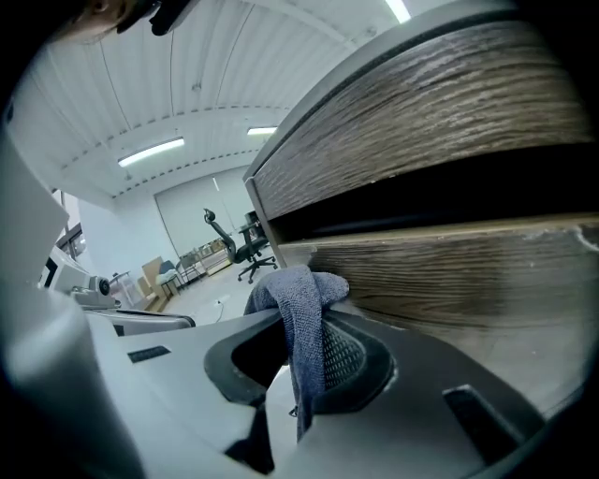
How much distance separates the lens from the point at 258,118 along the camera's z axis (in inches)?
95.69

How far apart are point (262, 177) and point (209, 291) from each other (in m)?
2.606

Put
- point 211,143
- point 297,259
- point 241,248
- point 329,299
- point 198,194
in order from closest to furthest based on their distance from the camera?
point 329,299 < point 297,259 < point 241,248 < point 211,143 < point 198,194

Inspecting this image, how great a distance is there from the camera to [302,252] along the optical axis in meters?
0.130

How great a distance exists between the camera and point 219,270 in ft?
10.147

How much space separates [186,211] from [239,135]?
94.06 inches

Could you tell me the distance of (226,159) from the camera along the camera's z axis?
357.9 cm

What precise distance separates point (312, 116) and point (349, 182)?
4.6 cm

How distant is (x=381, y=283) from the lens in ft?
0.268

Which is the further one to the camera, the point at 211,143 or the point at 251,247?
the point at 211,143

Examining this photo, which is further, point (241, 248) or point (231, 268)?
point (231, 268)

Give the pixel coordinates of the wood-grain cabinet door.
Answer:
(448, 272)

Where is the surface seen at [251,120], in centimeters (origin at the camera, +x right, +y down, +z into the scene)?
(-105.6, -257.5, 244.0)

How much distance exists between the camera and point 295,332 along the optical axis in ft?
0.261

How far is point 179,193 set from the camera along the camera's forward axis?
300.8 cm

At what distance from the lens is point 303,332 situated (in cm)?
7.7

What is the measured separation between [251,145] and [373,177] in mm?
4708

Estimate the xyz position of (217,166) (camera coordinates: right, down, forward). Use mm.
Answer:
(-2369, -2073, 3472)
